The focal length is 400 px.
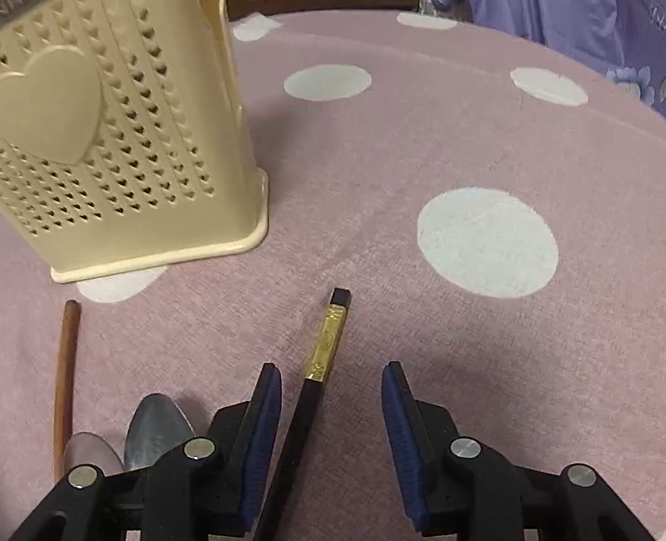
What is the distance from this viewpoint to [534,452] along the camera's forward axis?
0.377ft

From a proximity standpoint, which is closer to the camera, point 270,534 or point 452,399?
point 270,534

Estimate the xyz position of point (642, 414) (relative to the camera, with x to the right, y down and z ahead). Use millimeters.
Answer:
(123, 57, 114)

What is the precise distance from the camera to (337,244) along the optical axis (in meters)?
0.18

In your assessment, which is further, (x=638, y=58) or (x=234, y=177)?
(x=638, y=58)

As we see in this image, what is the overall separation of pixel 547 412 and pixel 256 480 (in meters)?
0.11

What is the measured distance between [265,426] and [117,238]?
0.13 meters

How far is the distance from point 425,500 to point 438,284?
10.7cm

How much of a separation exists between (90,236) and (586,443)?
0.761 ft

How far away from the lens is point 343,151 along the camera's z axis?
0.23 metres

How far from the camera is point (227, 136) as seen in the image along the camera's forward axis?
14.4 centimetres

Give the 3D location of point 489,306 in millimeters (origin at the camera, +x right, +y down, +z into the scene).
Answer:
(65, 15, 154)

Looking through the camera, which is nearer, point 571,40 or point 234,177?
point 234,177

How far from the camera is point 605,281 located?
0.15m

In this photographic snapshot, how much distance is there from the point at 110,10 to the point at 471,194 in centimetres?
18.2

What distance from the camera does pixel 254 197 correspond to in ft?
0.61

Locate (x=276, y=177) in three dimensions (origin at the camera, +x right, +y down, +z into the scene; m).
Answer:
(-0.032, -0.052, 0.218)

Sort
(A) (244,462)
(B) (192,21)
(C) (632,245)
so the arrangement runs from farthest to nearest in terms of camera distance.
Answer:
(C) (632,245) > (B) (192,21) > (A) (244,462)

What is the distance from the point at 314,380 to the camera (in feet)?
0.45

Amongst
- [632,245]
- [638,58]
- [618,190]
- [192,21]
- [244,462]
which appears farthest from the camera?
[638,58]

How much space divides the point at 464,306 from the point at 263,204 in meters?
0.11

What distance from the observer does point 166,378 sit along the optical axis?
147mm

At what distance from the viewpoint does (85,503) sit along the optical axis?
2.13 inches
